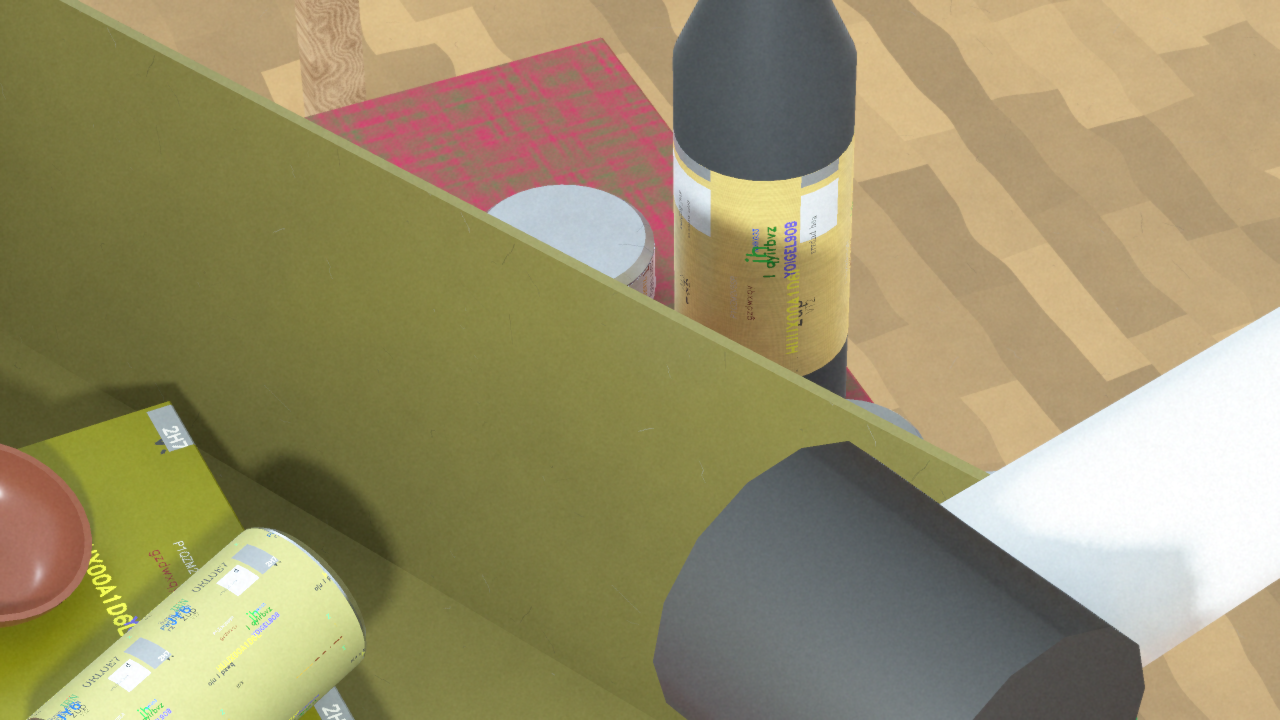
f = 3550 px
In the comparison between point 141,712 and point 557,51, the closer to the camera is point 141,712.
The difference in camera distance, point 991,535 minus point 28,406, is -0.8 m.
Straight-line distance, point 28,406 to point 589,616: 0.3 m.
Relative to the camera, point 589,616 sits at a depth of 1.4 m.
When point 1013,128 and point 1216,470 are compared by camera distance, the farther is point 1013,128.
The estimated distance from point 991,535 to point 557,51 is 1.0 m.
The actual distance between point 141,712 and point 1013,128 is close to 1.7 m.
